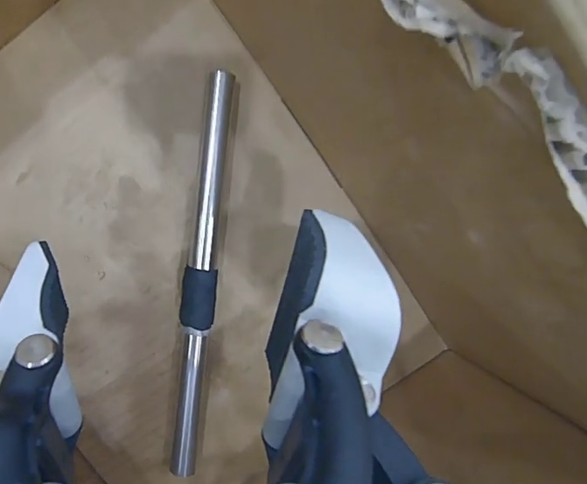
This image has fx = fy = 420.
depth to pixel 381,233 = 245mm
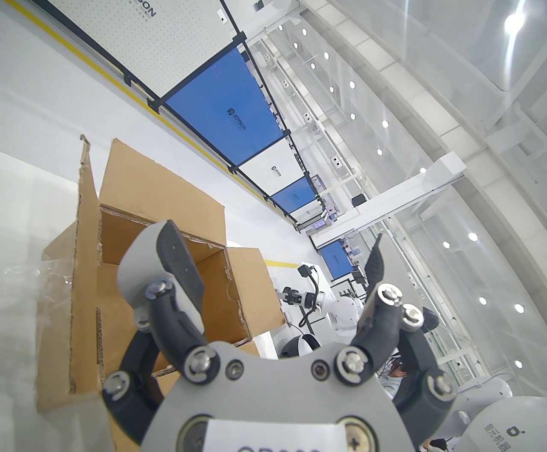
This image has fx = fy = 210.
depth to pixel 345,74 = 7357mm
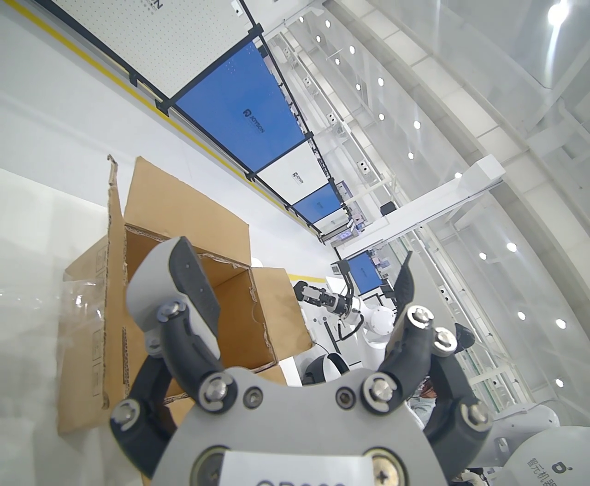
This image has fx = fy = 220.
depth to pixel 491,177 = 5513mm
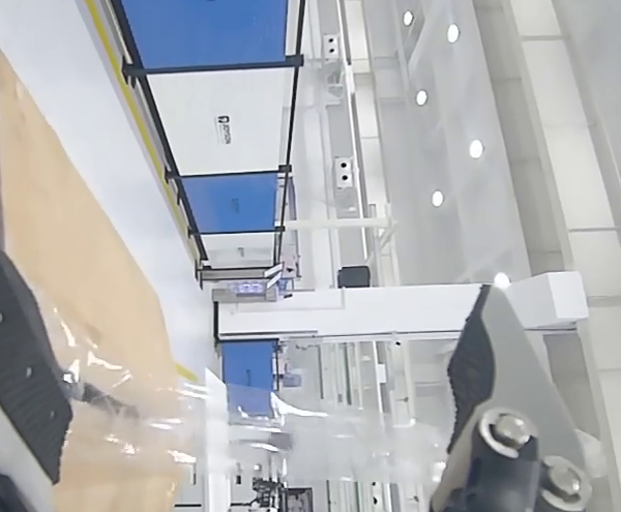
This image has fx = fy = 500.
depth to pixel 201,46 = 2918mm
